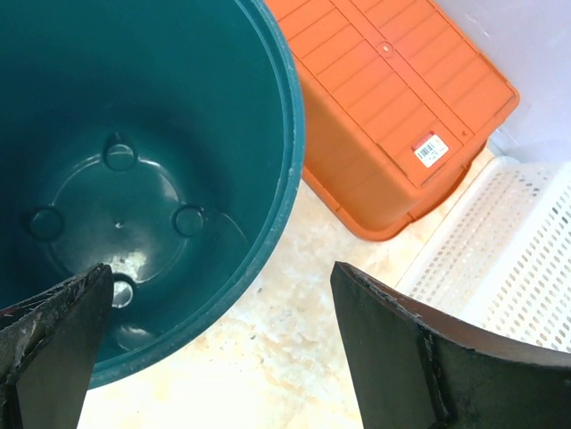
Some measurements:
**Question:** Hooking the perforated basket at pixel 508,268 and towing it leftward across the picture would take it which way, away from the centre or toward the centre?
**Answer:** Toward the centre

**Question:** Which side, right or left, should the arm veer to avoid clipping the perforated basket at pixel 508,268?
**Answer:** Left

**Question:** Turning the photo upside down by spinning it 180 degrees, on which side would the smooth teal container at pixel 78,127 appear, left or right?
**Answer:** Right

